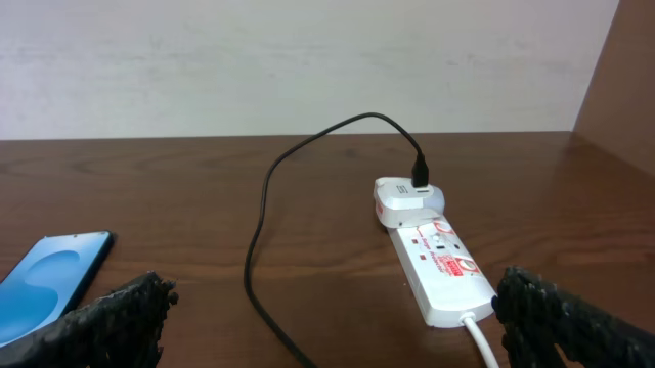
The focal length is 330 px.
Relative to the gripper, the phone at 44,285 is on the left.
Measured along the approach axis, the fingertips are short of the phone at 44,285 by 6.1 inches.
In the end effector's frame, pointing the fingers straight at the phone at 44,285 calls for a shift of 9.9 inches left and 5.3 inches down.
